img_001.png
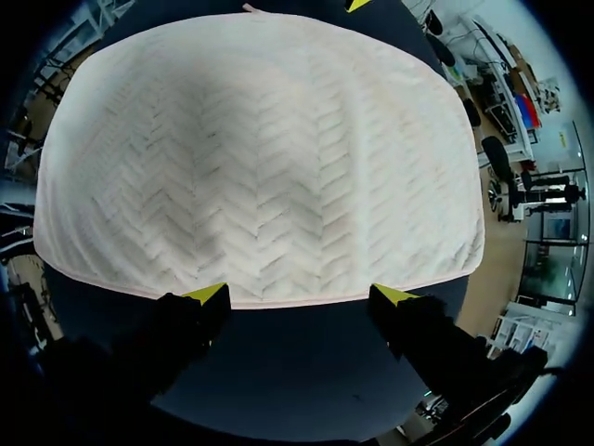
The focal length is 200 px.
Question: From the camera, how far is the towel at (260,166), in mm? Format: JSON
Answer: {"answer_mm": 158}

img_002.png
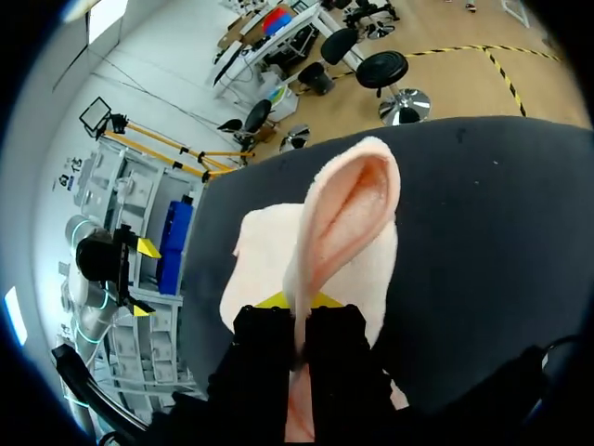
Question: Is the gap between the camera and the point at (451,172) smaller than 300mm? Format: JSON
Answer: {"answer": true}

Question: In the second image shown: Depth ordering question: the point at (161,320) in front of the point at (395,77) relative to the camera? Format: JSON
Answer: {"answer": false}

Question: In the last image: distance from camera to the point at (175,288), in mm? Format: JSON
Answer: {"answer_mm": 1612}

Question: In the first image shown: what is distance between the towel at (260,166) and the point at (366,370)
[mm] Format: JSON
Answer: {"answer_mm": 261}

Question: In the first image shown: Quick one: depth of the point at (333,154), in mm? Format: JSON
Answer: {"answer_mm": 172}

